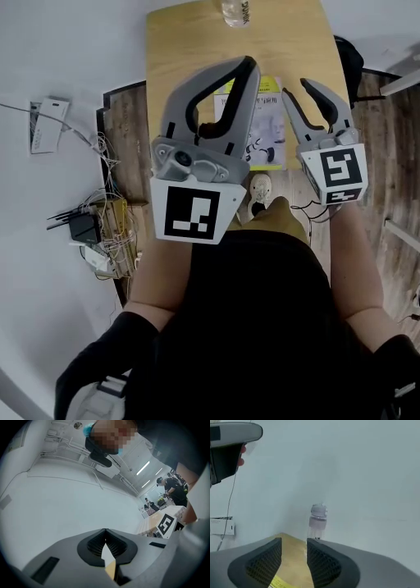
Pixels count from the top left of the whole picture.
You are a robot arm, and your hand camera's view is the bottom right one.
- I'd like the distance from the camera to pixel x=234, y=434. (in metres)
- 0.063 m.
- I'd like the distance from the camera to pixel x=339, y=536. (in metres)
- 0.523 m.
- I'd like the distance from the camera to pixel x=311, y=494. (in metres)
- 0.579 m.
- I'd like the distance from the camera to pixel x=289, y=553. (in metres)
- 0.439 m.
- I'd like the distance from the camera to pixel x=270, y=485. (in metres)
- 0.698 m.
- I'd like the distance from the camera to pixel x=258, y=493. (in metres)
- 0.748 m.
